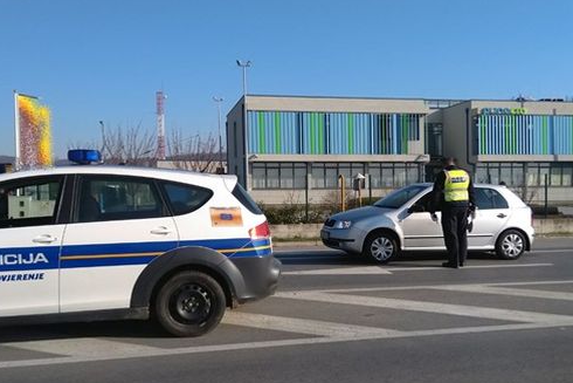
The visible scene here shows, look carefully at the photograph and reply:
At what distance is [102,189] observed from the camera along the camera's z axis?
6.40 meters

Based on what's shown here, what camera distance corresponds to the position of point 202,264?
6.43 metres

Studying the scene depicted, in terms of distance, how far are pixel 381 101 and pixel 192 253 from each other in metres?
51.3

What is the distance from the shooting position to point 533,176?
4552cm

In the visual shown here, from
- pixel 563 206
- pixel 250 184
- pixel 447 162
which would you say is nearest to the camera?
pixel 447 162

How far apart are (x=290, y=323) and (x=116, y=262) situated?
6.80 feet

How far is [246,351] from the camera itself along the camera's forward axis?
6037 millimetres

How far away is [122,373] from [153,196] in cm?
185

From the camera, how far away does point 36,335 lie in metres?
6.76

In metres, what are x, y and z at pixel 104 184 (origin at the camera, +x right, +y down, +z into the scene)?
(-1.83, -0.07, 6.42)

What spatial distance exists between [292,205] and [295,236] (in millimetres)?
2068

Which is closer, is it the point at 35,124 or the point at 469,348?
the point at 469,348

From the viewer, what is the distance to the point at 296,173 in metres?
53.8

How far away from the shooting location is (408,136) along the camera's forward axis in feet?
186

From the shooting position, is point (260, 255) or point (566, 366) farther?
point (260, 255)

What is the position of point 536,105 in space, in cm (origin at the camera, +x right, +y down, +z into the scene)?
(2255, -771, 5627)

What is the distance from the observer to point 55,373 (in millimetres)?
5467

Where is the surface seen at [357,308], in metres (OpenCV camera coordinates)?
(0.89, 1.47, 7.89)

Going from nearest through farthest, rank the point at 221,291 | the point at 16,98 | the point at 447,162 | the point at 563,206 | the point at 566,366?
the point at 566,366
the point at 221,291
the point at 447,162
the point at 16,98
the point at 563,206

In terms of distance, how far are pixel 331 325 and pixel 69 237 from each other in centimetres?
294

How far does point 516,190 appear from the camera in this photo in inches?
1148

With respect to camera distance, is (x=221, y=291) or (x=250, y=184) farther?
(x=250, y=184)

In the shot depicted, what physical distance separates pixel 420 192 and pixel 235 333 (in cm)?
645
